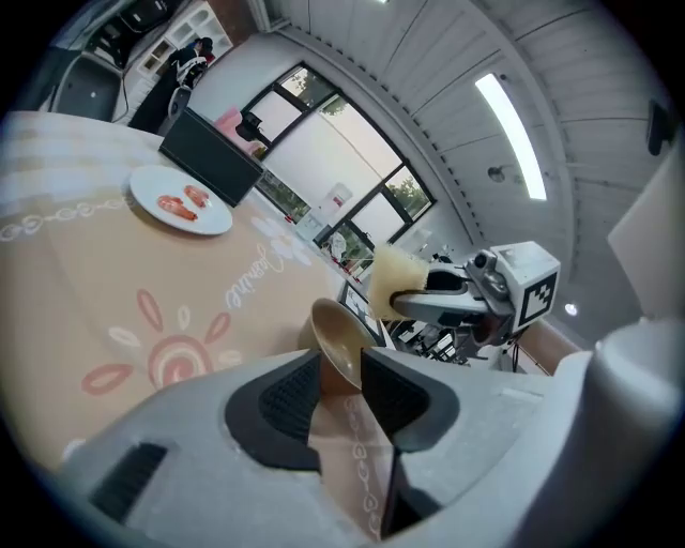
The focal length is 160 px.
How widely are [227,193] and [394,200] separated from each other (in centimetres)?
301.1

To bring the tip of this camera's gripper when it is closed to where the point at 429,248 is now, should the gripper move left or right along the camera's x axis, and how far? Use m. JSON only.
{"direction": "right", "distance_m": 1.383}

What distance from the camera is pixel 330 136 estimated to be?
2268mm

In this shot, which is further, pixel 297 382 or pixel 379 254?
pixel 379 254

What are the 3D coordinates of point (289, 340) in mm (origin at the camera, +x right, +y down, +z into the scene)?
(-58, 78, 164)

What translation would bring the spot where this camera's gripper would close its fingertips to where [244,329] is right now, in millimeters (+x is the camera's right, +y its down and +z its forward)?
(-98, 1, 19)

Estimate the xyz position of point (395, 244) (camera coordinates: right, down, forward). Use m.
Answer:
(1.021, -0.490, 3.029)

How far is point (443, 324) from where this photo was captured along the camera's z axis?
146 millimetres

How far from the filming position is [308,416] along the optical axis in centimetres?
8.5

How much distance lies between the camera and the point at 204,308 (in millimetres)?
109

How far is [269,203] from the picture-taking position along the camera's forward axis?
91.70 inches

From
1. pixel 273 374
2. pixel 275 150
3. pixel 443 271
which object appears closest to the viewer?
pixel 273 374

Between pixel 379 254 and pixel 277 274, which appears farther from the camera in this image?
pixel 277 274

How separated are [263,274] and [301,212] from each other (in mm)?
2714

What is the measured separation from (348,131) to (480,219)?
296.3cm

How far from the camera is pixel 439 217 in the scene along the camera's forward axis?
273.2cm

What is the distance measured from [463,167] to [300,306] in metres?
3.12

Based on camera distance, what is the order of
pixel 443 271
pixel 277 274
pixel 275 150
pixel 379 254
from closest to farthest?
pixel 379 254
pixel 443 271
pixel 277 274
pixel 275 150

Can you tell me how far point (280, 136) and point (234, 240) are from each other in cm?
302.9

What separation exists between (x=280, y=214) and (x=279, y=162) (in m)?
1.03

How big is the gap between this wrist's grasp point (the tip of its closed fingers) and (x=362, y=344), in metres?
0.11

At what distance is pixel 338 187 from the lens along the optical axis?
209.5 cm

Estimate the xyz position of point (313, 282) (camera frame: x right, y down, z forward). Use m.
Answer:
(-0.064, 0.026, 0.343)

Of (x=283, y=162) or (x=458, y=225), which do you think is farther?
(x=458, y=225)

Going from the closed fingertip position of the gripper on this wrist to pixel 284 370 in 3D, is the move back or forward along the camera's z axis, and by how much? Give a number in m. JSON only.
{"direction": "back", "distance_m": 0.035}

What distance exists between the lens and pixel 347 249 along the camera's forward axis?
3.02 meters

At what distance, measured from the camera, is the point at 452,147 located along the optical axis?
1814 millimetres
